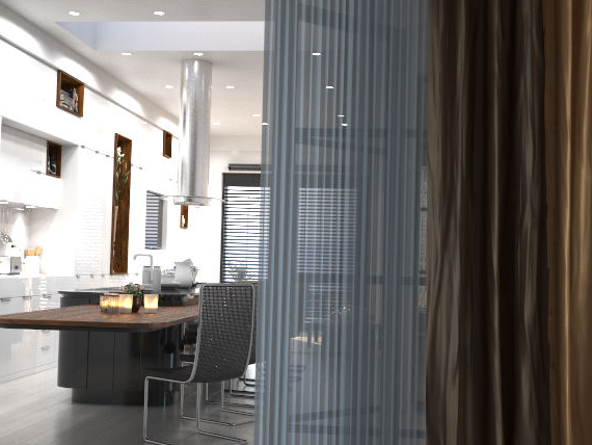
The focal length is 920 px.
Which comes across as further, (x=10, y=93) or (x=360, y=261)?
(x=10, y=93)

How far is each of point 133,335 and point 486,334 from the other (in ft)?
15.6

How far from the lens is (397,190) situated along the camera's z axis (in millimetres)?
2932

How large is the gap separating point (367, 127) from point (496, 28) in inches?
19.8

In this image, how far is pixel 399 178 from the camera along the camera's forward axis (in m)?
2.94

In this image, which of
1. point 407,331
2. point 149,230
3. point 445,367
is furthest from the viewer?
point 149,230

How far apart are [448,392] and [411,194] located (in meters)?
0.63

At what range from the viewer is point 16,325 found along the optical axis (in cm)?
528

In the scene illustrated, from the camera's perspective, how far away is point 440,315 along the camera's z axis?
275cm

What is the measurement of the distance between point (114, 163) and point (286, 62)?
28.6ft

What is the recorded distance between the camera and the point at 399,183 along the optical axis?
2.93 m

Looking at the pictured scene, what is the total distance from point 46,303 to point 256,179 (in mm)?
7213

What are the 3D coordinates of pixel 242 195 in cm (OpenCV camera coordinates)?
(-95, -47, 1640)

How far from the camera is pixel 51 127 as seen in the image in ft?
30.8

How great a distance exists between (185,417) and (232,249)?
9728 mm

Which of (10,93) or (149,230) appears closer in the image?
(10,93)

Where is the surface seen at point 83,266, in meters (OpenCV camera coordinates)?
(-2.40, 0.50, 10.42)

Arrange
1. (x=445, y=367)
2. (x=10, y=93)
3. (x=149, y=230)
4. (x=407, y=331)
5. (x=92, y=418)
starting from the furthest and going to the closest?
(x=149, y=230) → (x=10, y=93) → (x=92, y=418) → (x=407, y=331) → (x=445, y=367)

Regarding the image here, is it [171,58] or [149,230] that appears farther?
[149,230]

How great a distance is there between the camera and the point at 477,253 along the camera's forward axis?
283cm

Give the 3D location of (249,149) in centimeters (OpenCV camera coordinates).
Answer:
(-80, -127, 1598)

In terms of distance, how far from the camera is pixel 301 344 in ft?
9.64

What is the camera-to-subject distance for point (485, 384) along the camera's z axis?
9.09 feet
